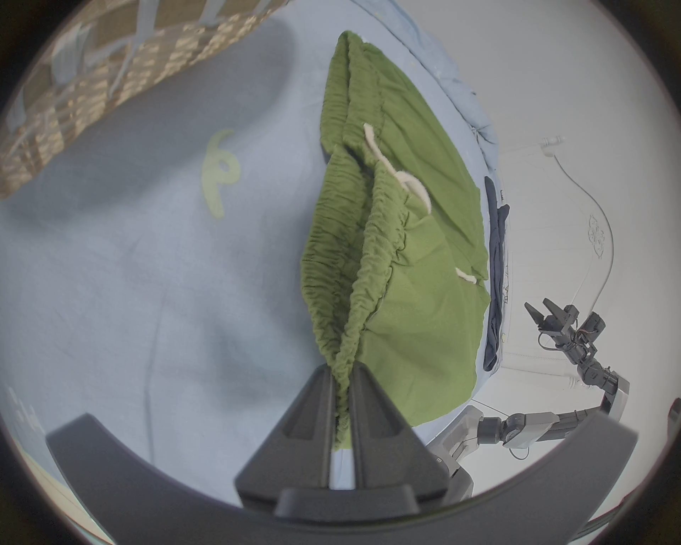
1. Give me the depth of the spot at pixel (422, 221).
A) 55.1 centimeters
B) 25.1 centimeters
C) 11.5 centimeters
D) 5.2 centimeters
C)
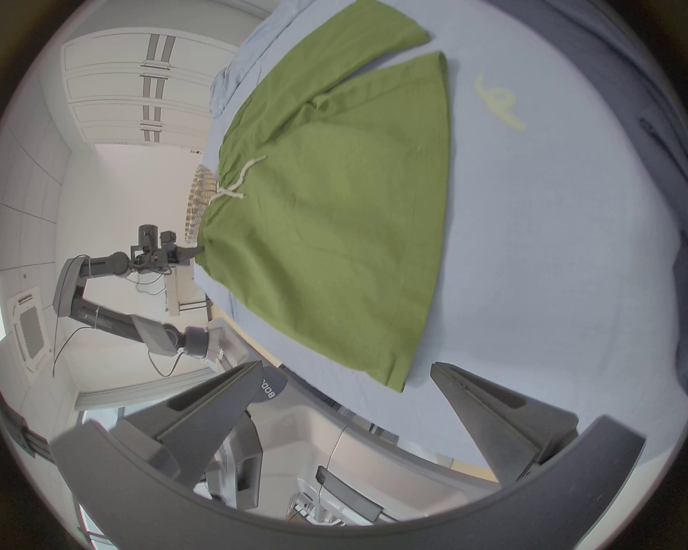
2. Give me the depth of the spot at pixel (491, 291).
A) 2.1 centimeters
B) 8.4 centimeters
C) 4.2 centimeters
B)
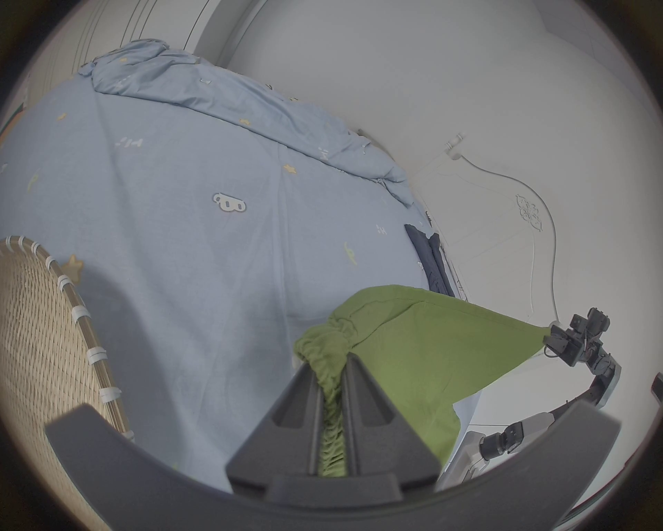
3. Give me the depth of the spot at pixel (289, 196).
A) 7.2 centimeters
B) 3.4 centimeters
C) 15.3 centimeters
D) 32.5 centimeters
D)
